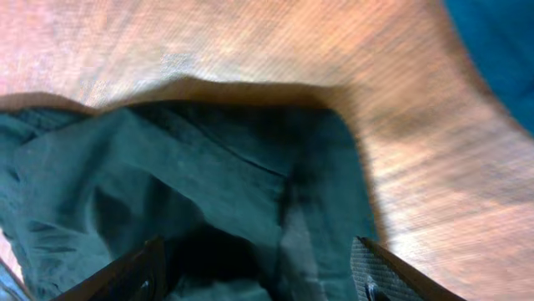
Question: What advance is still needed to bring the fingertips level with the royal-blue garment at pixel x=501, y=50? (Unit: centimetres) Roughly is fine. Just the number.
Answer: 2

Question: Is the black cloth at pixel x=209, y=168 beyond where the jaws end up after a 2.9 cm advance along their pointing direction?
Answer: yes

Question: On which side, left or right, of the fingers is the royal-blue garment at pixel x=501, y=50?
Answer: right

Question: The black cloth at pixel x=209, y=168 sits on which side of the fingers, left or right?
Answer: left

